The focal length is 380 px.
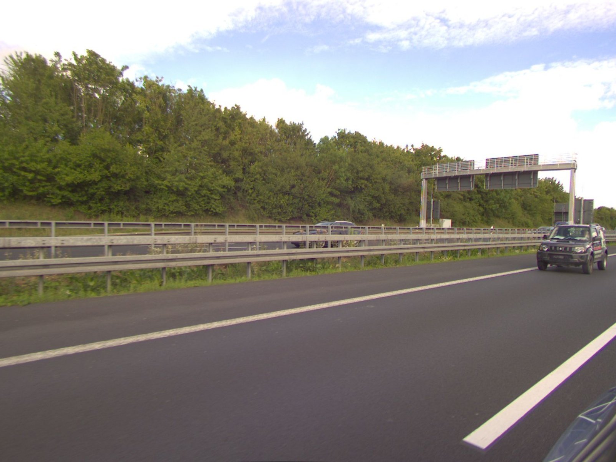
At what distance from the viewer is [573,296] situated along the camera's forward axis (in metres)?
8.69

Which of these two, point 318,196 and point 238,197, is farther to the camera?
point 318,196

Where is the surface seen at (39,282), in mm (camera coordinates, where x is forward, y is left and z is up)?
(8798, 6461, -1186)

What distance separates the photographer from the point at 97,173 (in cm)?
2493

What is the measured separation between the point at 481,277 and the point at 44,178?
2988 centimetres

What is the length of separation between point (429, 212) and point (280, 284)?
163ft

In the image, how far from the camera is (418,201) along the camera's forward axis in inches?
2352

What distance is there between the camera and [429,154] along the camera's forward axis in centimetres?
6401

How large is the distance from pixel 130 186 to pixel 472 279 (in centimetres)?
2609

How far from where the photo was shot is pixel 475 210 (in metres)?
68.3

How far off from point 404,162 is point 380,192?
13012mm

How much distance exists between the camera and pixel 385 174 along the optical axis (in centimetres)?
4719

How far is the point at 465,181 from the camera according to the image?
4842cm

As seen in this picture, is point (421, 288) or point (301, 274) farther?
point (301, 274)

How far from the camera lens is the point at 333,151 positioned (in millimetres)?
42924

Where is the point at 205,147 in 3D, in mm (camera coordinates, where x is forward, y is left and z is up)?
(31724, 8660, 6776)

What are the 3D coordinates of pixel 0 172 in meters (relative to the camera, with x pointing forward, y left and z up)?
(22.47, 19.00, 3.47)

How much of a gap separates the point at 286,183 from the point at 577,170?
2863 cm

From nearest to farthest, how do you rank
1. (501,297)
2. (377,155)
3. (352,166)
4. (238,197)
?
(501,297) < (238,197) < (352,166) < (377,155)

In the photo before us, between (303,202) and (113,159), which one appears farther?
(303,202)

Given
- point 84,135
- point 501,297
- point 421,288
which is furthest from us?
point 84,135

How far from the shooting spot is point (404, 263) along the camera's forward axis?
16291 mm

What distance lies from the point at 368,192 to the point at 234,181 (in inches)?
724
